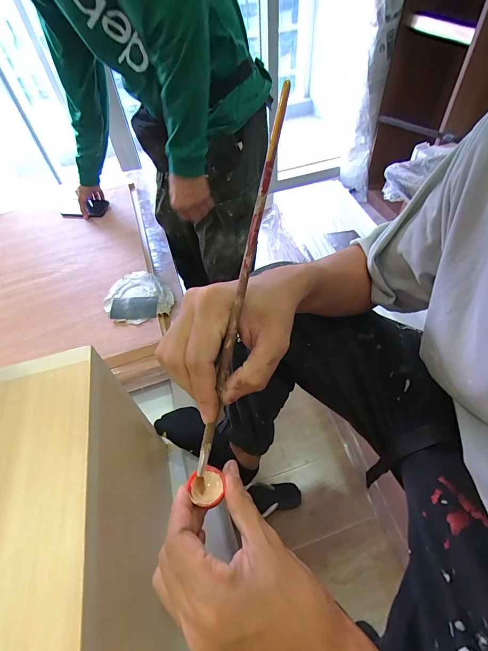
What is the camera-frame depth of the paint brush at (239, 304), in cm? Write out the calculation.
Edge pixels: (284, 82), (200, 483)
Physical span across the line of sight ~ 28.8 cm
Apparent span = sqrt((284 - 200)**2 + (483 - 82)**2) = 410 px
Focal length ~ 320 px
Distance = focal length * physical span / apparent span = 320 * 28.8 / 410 = 22.5 cm
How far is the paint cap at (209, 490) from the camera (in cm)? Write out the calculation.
Edge pixels: (207, 466), (207, 510)
Physical span across the line of sight ~ 3.5 cm
Apparent span = 510 - 466 = 44 px
Distance = focal length * physical span / apparent span = 320 * 3.5 / 44 = 25.5 cm
